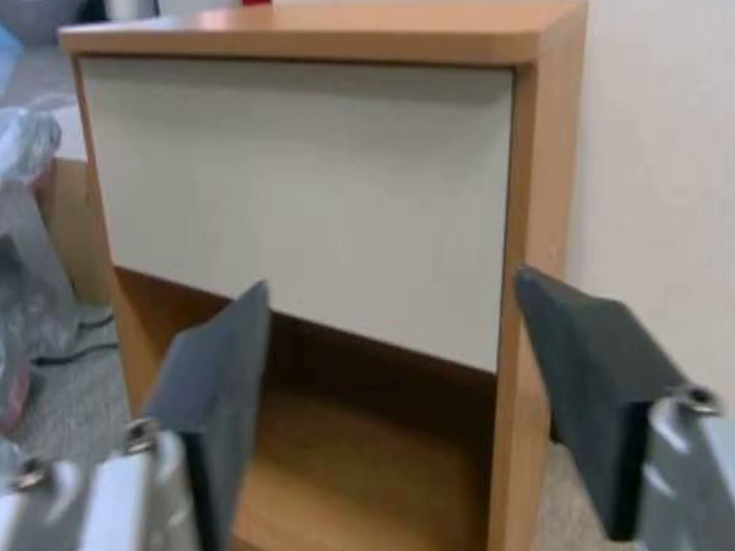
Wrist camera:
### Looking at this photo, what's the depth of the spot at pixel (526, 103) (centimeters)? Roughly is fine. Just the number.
30

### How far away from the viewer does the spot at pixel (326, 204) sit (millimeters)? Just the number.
381

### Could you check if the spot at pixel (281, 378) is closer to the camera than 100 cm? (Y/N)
Y

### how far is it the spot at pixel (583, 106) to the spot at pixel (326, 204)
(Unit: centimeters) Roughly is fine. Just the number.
39

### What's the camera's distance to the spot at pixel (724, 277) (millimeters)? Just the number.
615

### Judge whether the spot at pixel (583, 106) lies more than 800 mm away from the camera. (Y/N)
N

